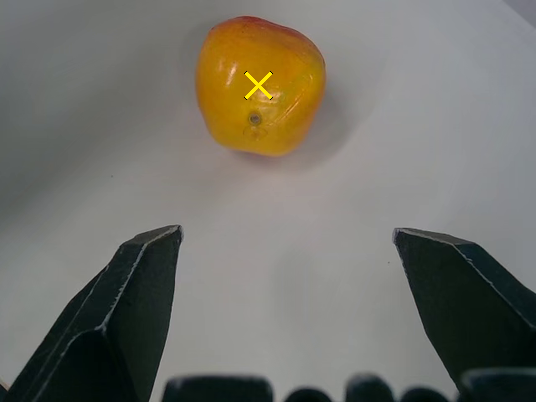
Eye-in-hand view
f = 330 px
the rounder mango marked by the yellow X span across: 6.1 cm.
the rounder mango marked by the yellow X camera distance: 14.9 cm.
